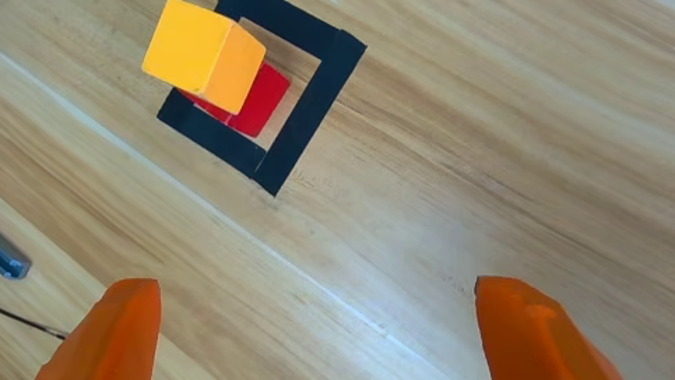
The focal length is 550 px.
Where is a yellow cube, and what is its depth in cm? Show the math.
Position in the image: (203, 45)
Endpoints: (154, 30), (255, 78)
Size in the image = sqrt((255 - 154)**2 + (78 - 30)**2) = 112 px
Physical size ~ 5.5 cm
Depth = focal length * physical size / size in the image = 550 * 5.5 / 112 = 27.0 cm
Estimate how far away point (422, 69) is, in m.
0.303
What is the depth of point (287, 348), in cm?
33.7
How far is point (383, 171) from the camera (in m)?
0.312
